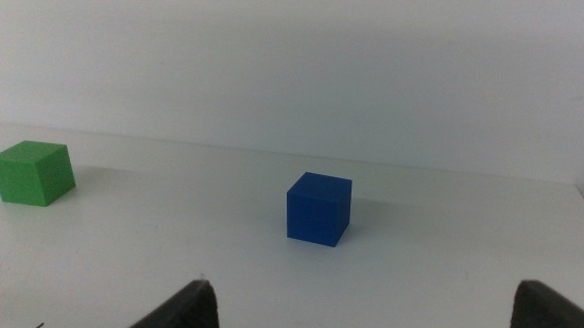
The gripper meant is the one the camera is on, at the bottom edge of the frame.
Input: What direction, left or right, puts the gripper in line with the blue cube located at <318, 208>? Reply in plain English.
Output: With the gripper as reference, the blue cube located at <318, 208> sits to the left.
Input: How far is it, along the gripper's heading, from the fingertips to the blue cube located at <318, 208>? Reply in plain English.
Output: Looking down the gripper's axis, the fingertips are behind the blue cube located at <318, 208> by 31.4 centimeters.
